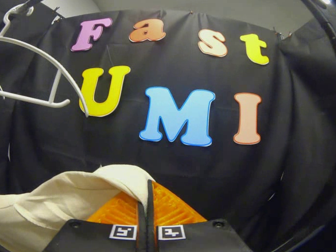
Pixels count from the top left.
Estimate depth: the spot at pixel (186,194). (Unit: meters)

That's 0.710 meters.

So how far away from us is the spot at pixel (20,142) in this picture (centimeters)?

The depth is 66.2 centimeters.

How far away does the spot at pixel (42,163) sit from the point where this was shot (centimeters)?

It's 67.4 centimeters away.

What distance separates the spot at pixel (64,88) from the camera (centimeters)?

72.9 centimeters or so.

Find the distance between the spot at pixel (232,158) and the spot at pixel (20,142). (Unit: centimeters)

Estimated: 127.1 centimeters.

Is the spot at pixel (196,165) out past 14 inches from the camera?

yep

